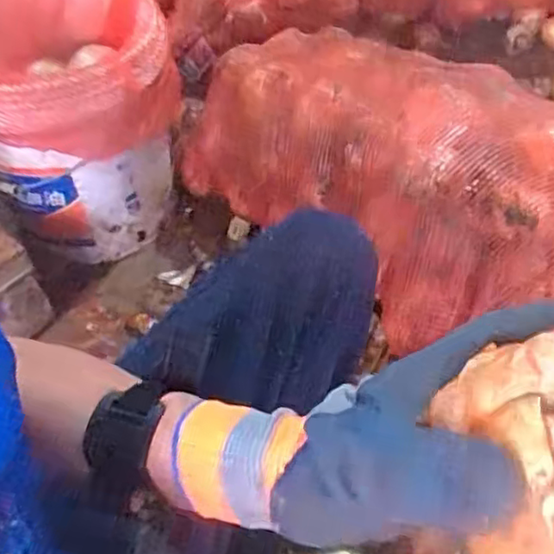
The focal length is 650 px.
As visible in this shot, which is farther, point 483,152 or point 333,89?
point 333,89

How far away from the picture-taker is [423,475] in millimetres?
218

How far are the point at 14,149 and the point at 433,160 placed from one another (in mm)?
500

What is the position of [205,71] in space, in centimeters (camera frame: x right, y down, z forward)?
(-12.4, -35.8, 112.0)

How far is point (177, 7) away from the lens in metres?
1.15

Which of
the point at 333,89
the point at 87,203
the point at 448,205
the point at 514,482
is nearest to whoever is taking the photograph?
the point at 514,482

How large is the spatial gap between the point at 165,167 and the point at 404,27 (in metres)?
0.70

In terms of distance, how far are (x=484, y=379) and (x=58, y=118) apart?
655 millimetres

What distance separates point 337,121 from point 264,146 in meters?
0.12

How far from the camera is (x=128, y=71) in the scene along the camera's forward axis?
2.557 ft

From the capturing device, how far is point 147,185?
3.094 ft

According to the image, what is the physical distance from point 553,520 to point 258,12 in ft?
3.27

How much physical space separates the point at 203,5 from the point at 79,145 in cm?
47.5

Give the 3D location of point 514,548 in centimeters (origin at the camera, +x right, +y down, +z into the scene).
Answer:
(7.6, 8.6, 20.6)

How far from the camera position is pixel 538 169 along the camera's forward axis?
70.1 centimetres

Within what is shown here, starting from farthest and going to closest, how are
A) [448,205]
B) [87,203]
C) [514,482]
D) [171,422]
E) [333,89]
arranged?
1. [87,203]
2. [333,89]
3. [448,205]
4. [171,422]
5. [514,482]

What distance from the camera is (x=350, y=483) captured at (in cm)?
24.1

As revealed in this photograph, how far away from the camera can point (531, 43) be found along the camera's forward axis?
133.7 cm

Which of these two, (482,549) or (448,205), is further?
(448,205)

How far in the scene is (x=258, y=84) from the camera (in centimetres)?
85.4

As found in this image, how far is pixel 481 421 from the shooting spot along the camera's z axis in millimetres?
216

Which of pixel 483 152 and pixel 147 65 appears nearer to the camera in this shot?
pixel 483 152

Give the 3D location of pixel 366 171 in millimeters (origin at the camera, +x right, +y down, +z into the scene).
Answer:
(105, -124, 751)
